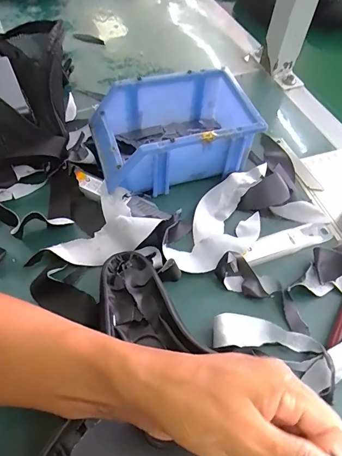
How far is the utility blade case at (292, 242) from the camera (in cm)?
37.5
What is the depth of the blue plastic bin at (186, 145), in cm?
40.9
